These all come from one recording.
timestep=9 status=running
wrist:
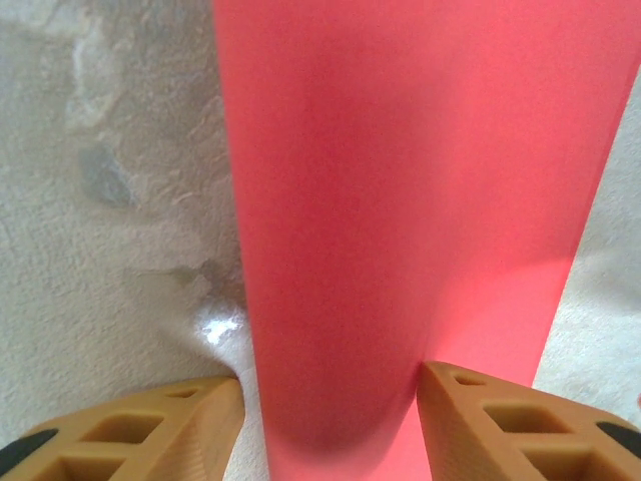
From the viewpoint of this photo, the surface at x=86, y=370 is 8 cm away.
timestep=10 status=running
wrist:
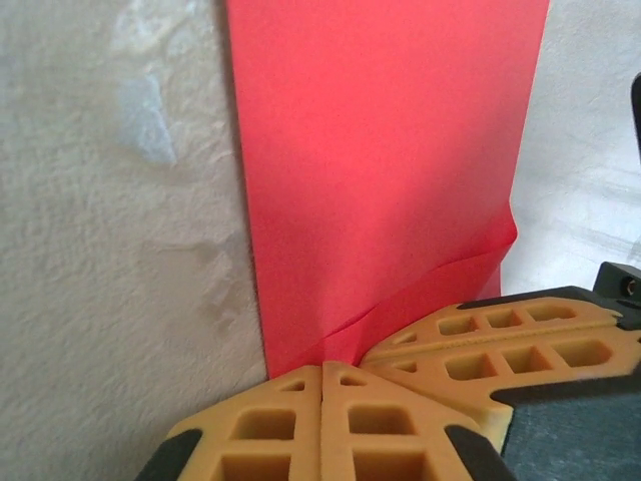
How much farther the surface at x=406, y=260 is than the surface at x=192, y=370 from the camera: 3 cm.
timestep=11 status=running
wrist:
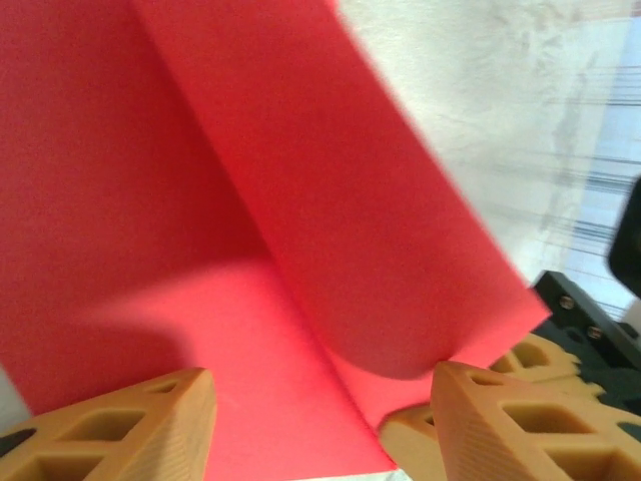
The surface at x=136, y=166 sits 7 cm from the camera.
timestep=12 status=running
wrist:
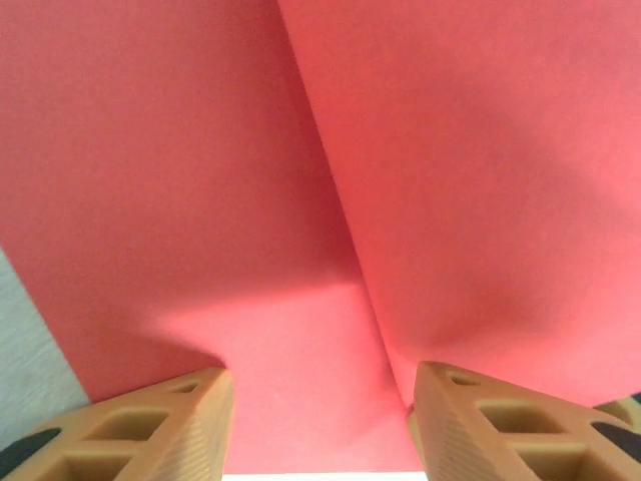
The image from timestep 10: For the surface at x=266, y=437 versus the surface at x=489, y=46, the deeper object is the surface at x=489, y=46.
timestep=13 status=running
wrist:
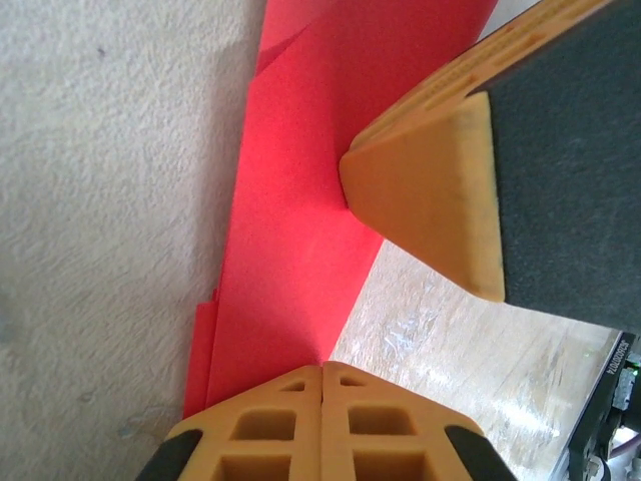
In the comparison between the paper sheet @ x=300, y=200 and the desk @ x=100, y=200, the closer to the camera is the desk.
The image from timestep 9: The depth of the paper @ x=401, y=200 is 7 cm.
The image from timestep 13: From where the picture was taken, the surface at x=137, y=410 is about 7 cm away.
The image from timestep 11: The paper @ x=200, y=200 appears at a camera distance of 8 cm.
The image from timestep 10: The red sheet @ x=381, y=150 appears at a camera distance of 8 cm.
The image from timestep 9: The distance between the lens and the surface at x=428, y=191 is 8 cm.
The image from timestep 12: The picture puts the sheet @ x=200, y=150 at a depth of 7 cm.
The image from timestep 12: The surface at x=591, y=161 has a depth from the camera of 7 cm.
